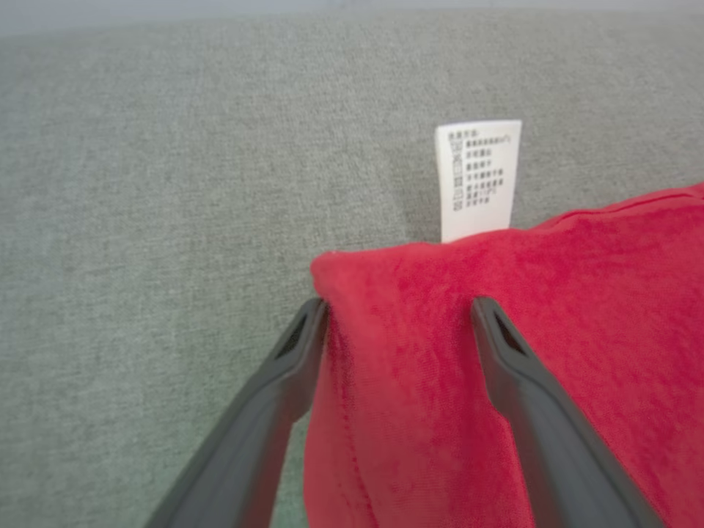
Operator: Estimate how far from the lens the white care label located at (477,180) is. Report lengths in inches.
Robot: Around 4.0 inches
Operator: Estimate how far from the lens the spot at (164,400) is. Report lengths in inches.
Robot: Around 4.1 inches
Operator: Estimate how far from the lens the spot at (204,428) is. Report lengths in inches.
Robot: Around 4.0 inches
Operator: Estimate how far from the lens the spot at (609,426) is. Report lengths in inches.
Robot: Around 3.8 inches
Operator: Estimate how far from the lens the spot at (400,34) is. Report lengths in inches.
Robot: Around 7.3 inches
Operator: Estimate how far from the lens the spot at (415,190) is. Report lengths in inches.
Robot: Around 5.3 inches
